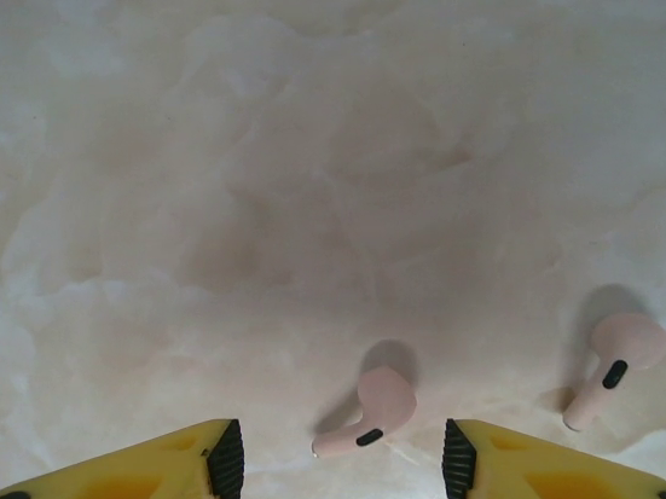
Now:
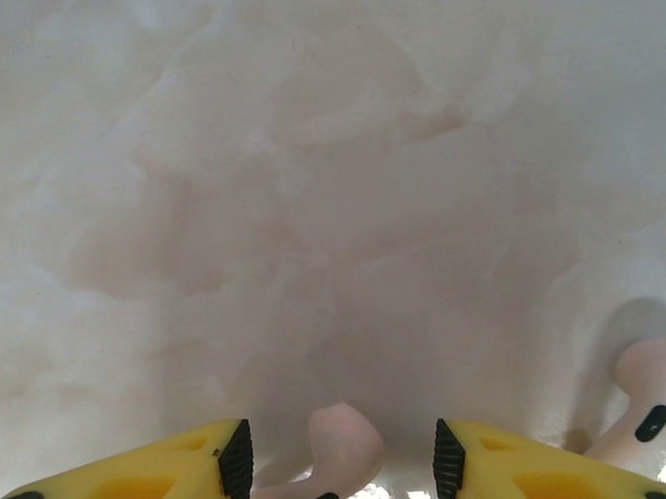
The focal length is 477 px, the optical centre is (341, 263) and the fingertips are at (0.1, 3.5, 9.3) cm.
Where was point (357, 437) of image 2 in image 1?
[395, 392]
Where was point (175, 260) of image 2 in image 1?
[258, 262]
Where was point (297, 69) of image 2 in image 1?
[347, 121]
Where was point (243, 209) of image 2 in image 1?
[308, 224]
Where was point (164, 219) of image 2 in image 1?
[250, 232]
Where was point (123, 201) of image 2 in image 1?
[221, 219]
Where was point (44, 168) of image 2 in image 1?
[164, 197]
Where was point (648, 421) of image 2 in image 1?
[611, 372]
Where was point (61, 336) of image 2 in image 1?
[173, 320]
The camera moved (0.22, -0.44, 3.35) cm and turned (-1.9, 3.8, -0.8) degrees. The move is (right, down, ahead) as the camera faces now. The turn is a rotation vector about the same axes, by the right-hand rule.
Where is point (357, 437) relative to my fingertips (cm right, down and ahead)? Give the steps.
Match in image 1: (395, 392)
Lens distortion: small
Corrected for the turn = (395, 392) rotated by (1.9, -3.8, 0.8) degrees = (361, 375)
Parallax in y = 375 - 437 = -62 px
Pixels from centre = 375 - 263 = 112 px
Depth = (focal length · move down - pixels from centre · move ahead) / parallax = (477 · (-0.44) - 112 · 3.35) / (-62) = (-209.88 - 375.2) / (-62) = -585.08 / (-62) = 9.4 cm
Right of the camera = (x - centre x) · depth / focal length = (357 - 341) · 9.4 / 477 = 0.3 cm
Down from the camera = (y - centre y) · depth / focal length = (437 - 263) · 9.4 / 477 = 3.4 cm
Offset = (right, down, depth) - fingertips = (0.3, 3.4, 9.4) - (0.1, 3.5, 9.3) = (0.2, -0.1, 0.1) cm
Is that point where the fingertips would close? yes
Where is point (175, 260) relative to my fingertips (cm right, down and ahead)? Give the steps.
Match in image 1: (258, 262)
Lens distortion: small
Corrected for the turn = (258, 262) rotated by (1.9, -3.8, 0.8) degrees = (225, 245)
Parallax in x = 225 - 175 = 50 px
Pixels from centre = 225 - 341 = -116 px
Depth = (focal length · move right - pixels from centre · move ahead) / parallax = (477 · 0.22 - (-116) · 3.35) / 50 = (104.94 - (-388.6)) / 50 = 493.54 / 50 = 9.9 cm
Right of the camera = (x - centre x) · depth / focal length = (175 - 341) · 9.9 / 477 = -3.4 cm
Down from the camera = (y - centre y) · depth / focal length = (260 - 263) · 9.9 / 477 = -0.1 cm
Offset = (right, down, depth) - fingertips = (-3.4, -0.1, 9.9) - (0.1, 3.5, 9.3) = (-3.5, -3.6, 0.6) cm
Is that point where the fingertips would close? no
